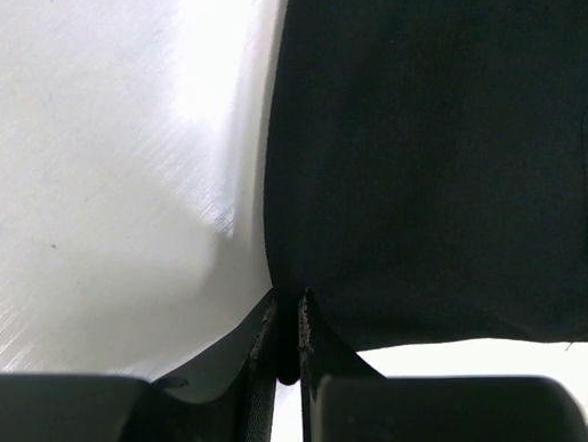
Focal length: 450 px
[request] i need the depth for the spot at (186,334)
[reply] approx. 136 mm
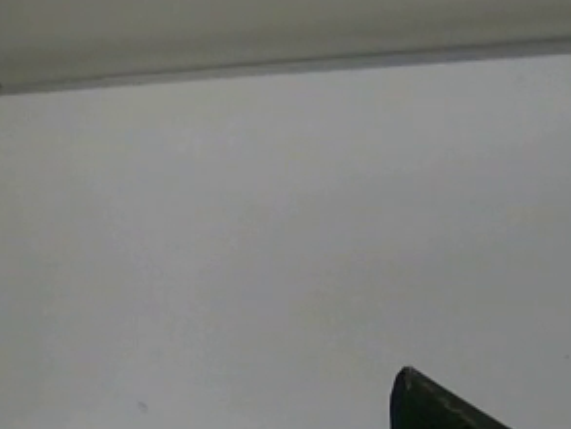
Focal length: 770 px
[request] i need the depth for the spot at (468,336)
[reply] approx. 510 mm
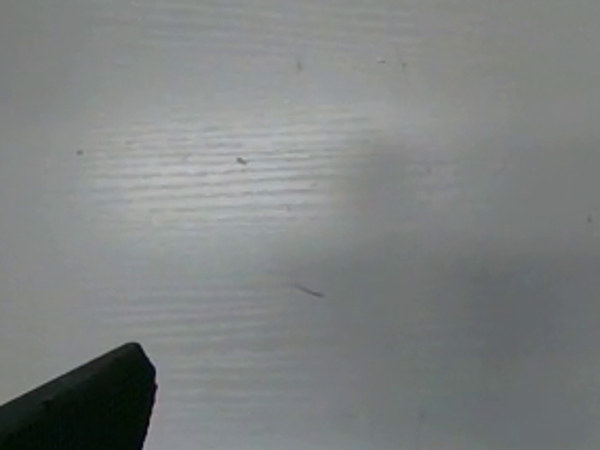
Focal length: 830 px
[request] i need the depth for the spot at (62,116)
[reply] approx. 336 mm
